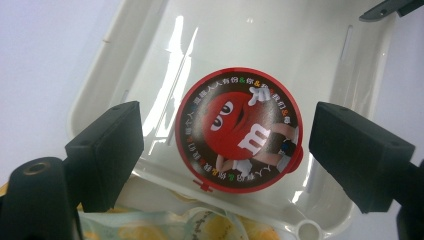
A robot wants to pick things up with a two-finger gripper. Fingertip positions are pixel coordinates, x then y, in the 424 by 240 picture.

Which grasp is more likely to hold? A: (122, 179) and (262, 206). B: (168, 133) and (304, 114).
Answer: B

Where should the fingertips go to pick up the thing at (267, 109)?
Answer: [[170, 124], [311, 145]]

